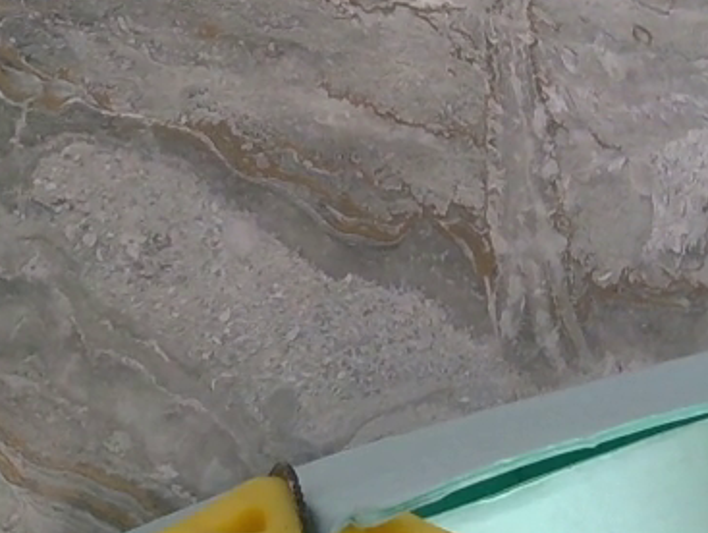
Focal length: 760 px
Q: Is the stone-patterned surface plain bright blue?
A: No, it's mottled grey with brown veins.
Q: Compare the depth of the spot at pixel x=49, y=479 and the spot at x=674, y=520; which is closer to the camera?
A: That would be the spot at x=674, y=520.
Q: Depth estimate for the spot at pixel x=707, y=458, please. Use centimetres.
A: It's roughly 14 cm from the lens.
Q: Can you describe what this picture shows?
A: A grey, stone-patterned surface with brown veins fills most of the view, with a grey edge, a pale green material and yellow parts along the bottom.
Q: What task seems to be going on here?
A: It's unclear; no object is clearly being handled.
